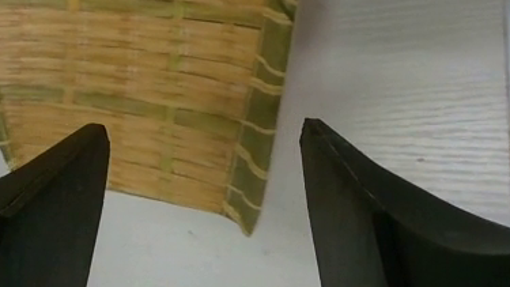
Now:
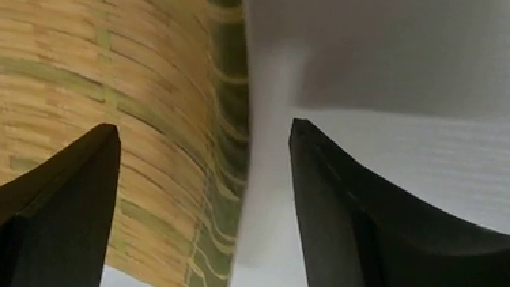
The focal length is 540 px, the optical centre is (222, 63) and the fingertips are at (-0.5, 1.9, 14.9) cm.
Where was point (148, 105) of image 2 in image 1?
[213, 2]
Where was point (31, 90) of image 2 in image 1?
[108, 22]
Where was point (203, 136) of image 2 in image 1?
[259, 14]
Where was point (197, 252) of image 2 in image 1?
[241, 146]
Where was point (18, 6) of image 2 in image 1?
out of view
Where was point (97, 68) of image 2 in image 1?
out of view
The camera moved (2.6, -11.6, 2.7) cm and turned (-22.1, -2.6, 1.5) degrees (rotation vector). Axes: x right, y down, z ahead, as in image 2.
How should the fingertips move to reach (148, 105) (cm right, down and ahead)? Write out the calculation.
Match in image 1: (213, 2)
Lens distortion: small
Without the rotation = (213, 2) rotated by (22.1, 2.6, -1.5) degrees = (233, -231)
Disparity in y = -231 - 105 = -336 px
Pixels from centre = -231 - 63 = -294 px
Depth = (focal length × move down - pixels from centre × move ahead) / disparity = (540 × (-11.6) - (-294) × 2.7) / (-336) = (-6264 - (-793.8)) / (-336) = -5470.2 / (-336) = 16.3 cm
Right of the camera = (x - centre x) × depth / focal length = (148 - 222) × 16.3 / 540 = -2.2 cm
Down from the camera = (y - centre y) × depth / focal length = (105 - 63) × 16.3 / 540 = 1.3 cm
Offset = (right, down, depth) - fingertips = (-2.2, 1.3, 16.3) - (-0.5, 1.9, 14.9) = (-1.7, -0.6, 1.4) cm
Would closing now pinch that exact spot? maybe
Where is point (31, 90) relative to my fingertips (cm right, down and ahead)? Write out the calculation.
Match in image 1: (108, 22)
Lens distortion: small
Without the rotation = (108, 22) rotated by (22.1, 2.6, -1.5) degrees = (118, -201)
Disparity in y = -201 - 90 = -291 px
Pixels from centre = -201 - 63 = -264 px
Depth = (focal length × move down - pixels from centre × move ahead) / disparity = (540 × (-11.6) - (-264) × 2.7) / (-291) = (-6264 - (-712.8)) / (-291) = -5551.2 / (-291) = 19.1 cm
Right of the camera = (x - centre x) × depth / focal length = (31 - 222) × 19.1 / 540 = -6.8 cm
Down from the camera = (y - centre y) × depth / focal length = (90 - 63) × 19.1 / 540 = 1.0 cm
Offset = (right, down, depth) - fingertips = (-6.8, 1.0, 19.1) - (-0.5, 1.9, 14.9) = (-6.3, -0.9, 4.2) cm
Would closing now pinch that exact spot? no
